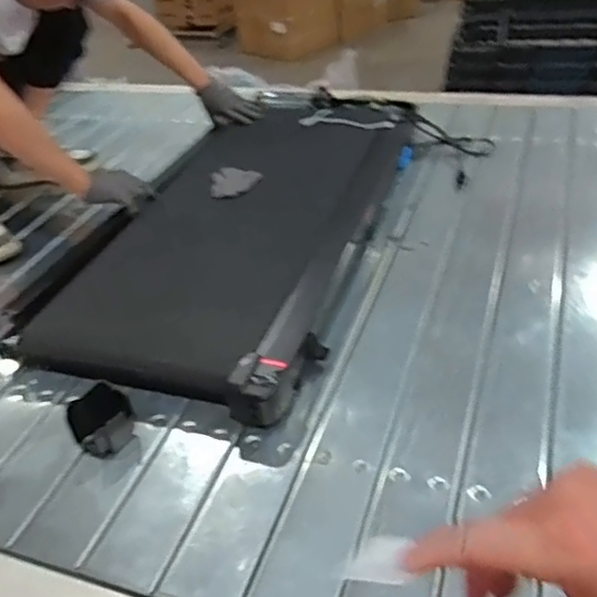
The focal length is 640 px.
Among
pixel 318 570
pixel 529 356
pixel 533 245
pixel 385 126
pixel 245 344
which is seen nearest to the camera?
pixel 318 570

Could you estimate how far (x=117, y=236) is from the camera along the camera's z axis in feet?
4.135

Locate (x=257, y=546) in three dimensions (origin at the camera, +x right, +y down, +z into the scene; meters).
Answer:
(-0.048, 0.289, 0.747)

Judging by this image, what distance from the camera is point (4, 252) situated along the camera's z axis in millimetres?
1374

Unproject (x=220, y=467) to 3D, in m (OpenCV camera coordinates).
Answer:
(-0.103, 0.223, 0.848)

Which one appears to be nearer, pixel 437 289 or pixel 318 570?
pixel 318 570

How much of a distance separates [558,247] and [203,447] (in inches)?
30.58

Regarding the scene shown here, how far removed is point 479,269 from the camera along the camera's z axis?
3.834 feet

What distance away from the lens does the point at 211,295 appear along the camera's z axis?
3.911ft

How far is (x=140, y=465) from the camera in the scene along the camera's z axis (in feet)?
2.872

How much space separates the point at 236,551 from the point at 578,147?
1307 millimetres

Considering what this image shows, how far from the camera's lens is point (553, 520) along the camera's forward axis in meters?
0.250

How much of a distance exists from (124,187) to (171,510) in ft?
2.354

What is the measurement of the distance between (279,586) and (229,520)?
0.354 feet

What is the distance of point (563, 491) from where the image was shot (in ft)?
0.846

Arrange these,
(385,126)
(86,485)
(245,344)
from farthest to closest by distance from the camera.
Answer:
(385,126) → (245,344) → (86,485)

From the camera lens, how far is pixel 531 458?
0.803 metres

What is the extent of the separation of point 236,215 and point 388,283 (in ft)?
1.176

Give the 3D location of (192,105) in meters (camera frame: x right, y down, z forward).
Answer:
(-0.348, -0.635, 2.103)

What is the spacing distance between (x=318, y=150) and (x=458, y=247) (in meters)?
0.425

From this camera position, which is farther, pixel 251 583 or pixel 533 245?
pixel 533 245

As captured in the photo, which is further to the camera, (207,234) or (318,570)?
(207,234)

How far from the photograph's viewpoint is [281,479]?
0.808m
